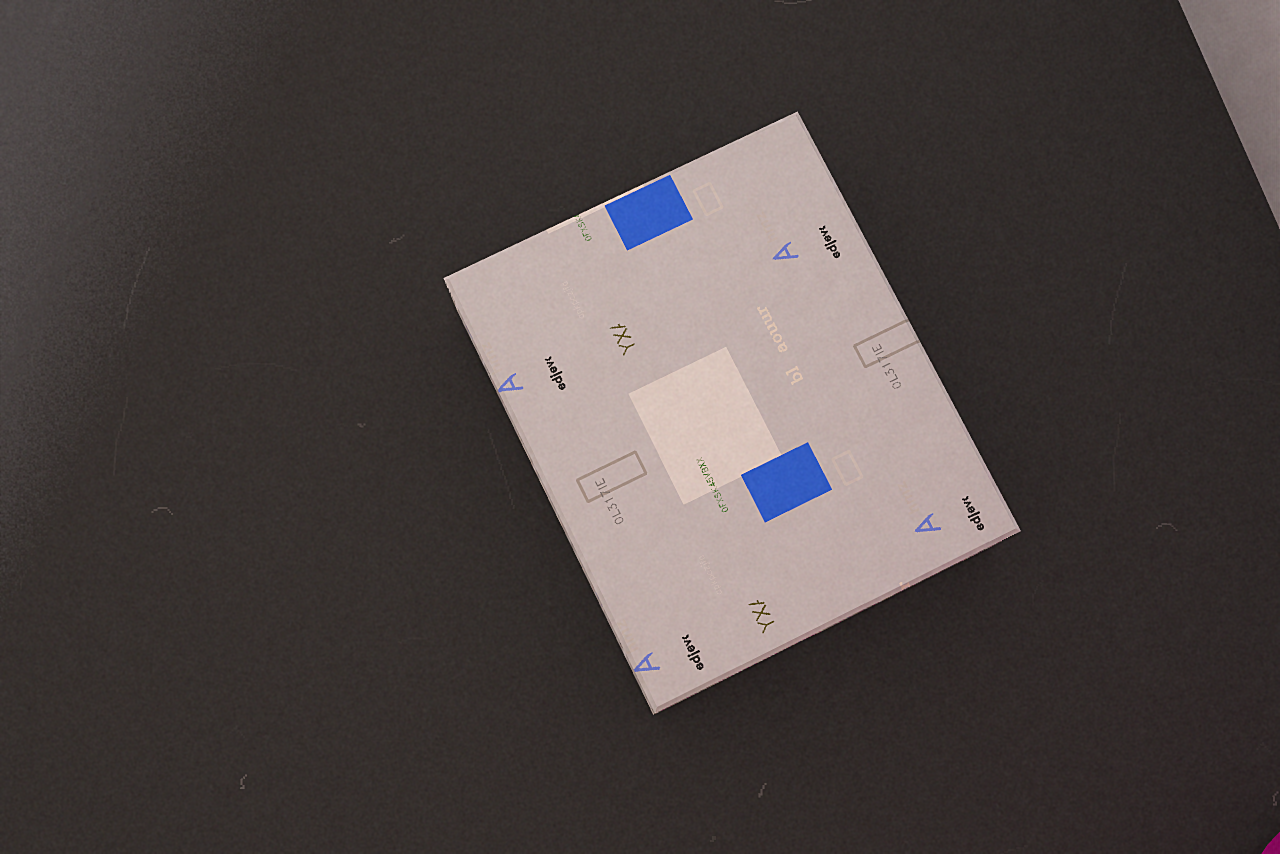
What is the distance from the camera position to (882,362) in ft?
1.001

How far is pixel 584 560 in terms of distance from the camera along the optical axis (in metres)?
0.299

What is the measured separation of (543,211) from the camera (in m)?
0.339

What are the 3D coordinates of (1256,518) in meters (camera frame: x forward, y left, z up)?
(0.328, -0.118, -0.017)

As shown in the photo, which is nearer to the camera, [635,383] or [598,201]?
[635,383]

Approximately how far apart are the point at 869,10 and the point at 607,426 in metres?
0.108

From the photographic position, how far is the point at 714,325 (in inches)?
12.05

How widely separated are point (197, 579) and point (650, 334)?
0.325 feet

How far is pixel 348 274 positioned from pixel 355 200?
0.015m

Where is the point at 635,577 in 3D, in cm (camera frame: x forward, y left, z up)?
(29.8, 0.1, -2.6)

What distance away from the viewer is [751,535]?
299 millimetres

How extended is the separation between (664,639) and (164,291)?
122 mm

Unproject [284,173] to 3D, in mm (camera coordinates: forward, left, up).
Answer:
(340, 70, 50)

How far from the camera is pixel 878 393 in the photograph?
0.997 ft

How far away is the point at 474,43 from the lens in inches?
13.57

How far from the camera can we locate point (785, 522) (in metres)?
0.300

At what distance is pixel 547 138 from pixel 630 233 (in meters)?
0.043

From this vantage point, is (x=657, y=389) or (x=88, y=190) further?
(x=88, y=190)

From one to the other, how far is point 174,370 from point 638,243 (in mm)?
96

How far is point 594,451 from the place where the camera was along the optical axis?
0.302 metres
